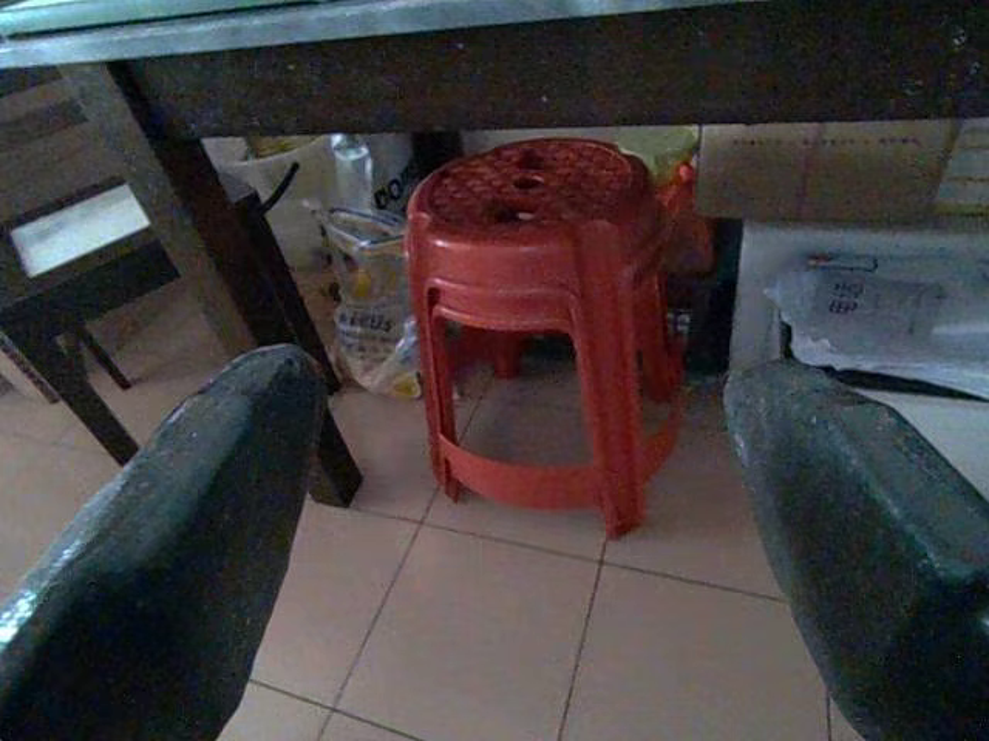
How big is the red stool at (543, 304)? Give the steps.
Actual span: about 48.4 cm
Endpoints: (524, 143), (568, 506)
Span in pixels = sqrt((568 - 524)^2 + (506 - 143)^2) = 366 px
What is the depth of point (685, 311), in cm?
106.0
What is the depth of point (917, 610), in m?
0.060
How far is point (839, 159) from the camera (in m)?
0.830
